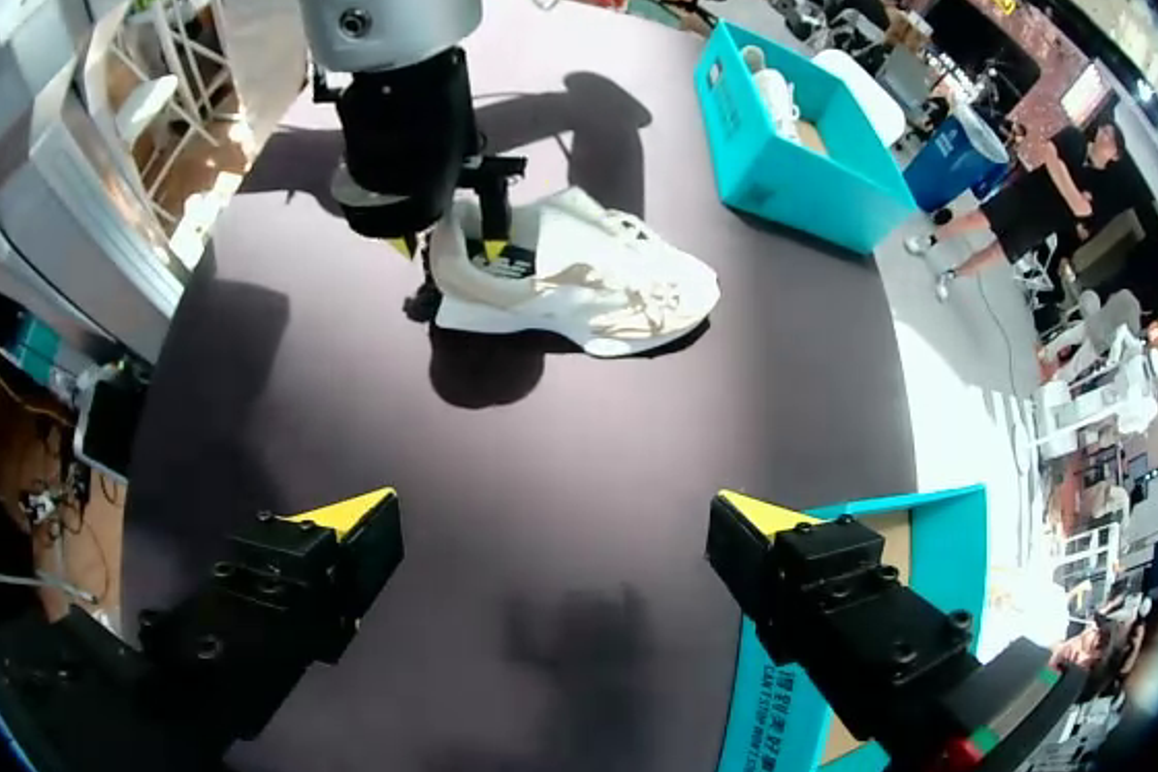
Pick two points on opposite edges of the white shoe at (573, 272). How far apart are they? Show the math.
True size ~ 12.7 cm
Edge pixels: (562, 335), (588, 197)
Size in the image = sqrt((588 - 562)**2 + (335 - 197)**2) = 140 px
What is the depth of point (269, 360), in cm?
35.5
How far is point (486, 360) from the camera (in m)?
0.402
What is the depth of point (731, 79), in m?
0.538
